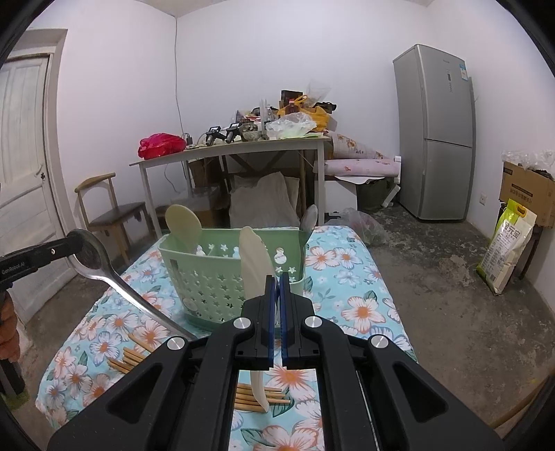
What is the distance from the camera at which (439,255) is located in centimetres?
115.8

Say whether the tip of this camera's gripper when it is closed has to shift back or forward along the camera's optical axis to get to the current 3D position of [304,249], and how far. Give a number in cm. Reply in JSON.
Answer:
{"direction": "forward", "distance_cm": 12.2}

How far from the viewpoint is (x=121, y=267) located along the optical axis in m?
1.307

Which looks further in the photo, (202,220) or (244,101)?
(244,101)

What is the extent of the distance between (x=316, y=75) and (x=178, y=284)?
2308mm

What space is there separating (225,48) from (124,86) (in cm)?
121.1

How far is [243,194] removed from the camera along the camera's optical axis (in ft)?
4.860

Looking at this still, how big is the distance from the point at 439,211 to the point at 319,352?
2.118 metres

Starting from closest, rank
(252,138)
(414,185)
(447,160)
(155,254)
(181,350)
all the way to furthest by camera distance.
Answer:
(181,350)
(155,254)
(252,138)
(447,160)
(414,185)

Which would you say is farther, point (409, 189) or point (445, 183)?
point (409, 189)

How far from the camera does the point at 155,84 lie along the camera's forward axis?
1.687m

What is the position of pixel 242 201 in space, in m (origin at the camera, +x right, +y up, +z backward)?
(-0.224, 0.199, -1.485)

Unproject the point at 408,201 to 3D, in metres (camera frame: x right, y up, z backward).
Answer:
(1.323, 0.281, -1.813)

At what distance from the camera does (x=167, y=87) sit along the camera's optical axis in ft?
6.179

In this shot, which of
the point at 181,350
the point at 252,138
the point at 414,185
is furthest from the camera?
the point at 414,185

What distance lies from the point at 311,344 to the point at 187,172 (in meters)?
1.846

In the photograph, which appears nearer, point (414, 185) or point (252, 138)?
point (252, 138)

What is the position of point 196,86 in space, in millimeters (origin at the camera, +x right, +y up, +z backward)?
(-922, 1684, -1992)

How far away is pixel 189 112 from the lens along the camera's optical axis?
2142mm

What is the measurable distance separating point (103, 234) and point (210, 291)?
1.583 meters

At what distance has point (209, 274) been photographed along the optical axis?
0.231 meters

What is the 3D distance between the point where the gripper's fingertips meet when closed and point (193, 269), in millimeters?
141

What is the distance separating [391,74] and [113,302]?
8.819ft

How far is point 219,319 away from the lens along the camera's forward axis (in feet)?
0.889

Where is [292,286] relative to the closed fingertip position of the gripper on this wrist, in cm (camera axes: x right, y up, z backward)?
(1.9, -2.7, -10.0)

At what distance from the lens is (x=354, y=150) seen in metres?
1.881

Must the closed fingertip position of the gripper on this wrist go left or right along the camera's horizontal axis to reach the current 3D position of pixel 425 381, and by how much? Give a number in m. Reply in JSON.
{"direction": "right", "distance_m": 0.045}
